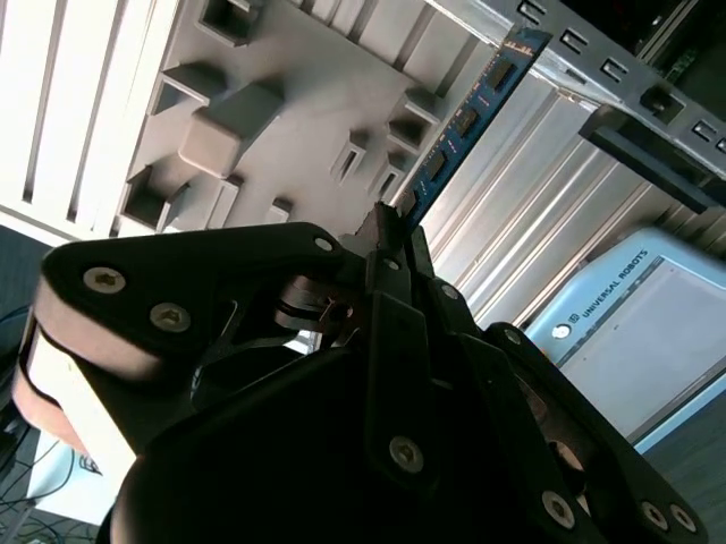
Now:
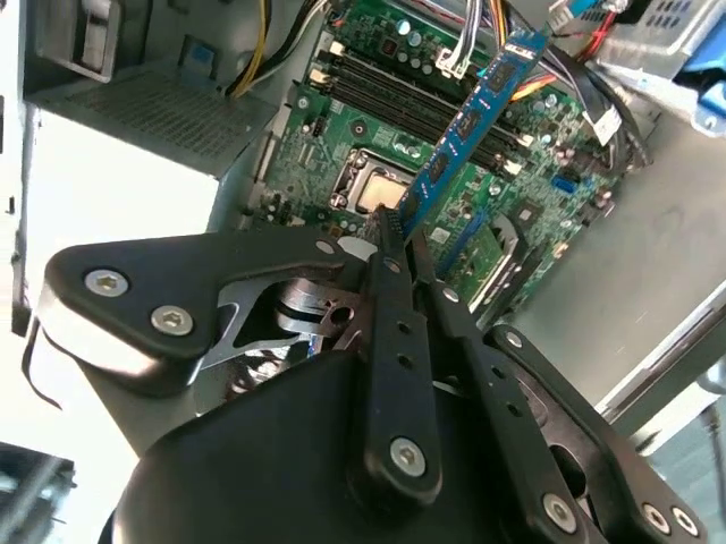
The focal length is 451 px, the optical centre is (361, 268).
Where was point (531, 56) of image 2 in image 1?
moved
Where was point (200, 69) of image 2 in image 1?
out of view
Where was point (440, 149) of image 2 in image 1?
moved
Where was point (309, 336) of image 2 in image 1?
moved
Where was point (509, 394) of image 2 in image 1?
on the gripper
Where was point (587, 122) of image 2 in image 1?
out of view
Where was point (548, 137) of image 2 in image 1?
out of view
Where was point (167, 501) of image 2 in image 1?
on the gripper
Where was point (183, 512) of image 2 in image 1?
on the gripper
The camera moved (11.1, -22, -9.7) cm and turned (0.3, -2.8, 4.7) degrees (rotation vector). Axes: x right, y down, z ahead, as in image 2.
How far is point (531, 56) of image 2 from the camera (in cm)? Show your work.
Same point in image 1: it moved, so can't triangulate
Estimated depth ≈ 13.7 cm
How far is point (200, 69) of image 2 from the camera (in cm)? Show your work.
Same point in image 1: out of view, so can't triangulate
Estimated depth ≈ 31.4 cm
